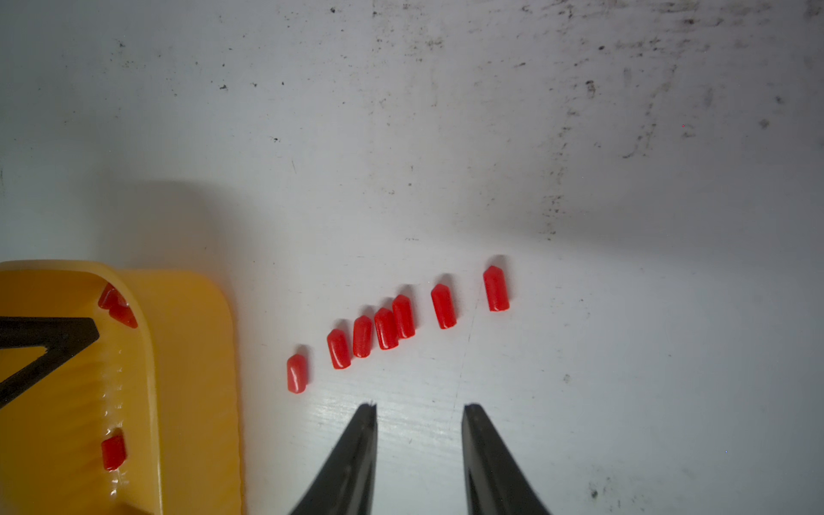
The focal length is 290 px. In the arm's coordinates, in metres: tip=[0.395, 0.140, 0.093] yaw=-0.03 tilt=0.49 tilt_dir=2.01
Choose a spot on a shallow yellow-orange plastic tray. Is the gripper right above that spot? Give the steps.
Shallow yellow-orange plastic tray: pixel (150, 383)
Where the gripper would land: (446, 339)
Gap right in the picture ≈ -0.147 m
Gap up in the picture ≈ -0.015 m
Picture right, in the arm's axes = (cos(yaw), sin(yaw)) = (cos(-0.03), sin(-0.03)) = (1.000, -0.030)
Picture up, in the arm's axes = (-sin(yaw), cos(yaw)) = (0.030, 1.000)
Move = gap right · picture right + gap up · picture up = -0.147 · (1.000, -0.030) + (-0.015) · (0.030, 1.000) = (-0.147, -0.011) m
Target = tip + move = (0.395, 0.140) + (-0.147, -0.011) = (0.248, 0.129) m
Length of the move = √((-0.147)² + (-0.011)²) = 0.147 m
Lined up (within 0.02 m)? 0.147 ≥ 0.02, so no
